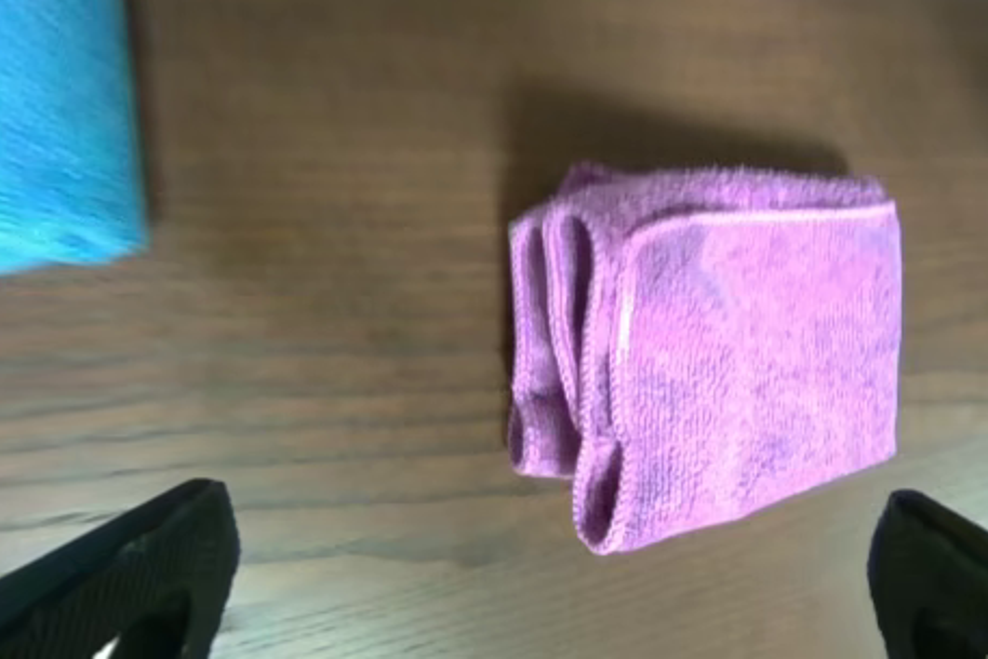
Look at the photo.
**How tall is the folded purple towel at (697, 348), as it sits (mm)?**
50 millimetres

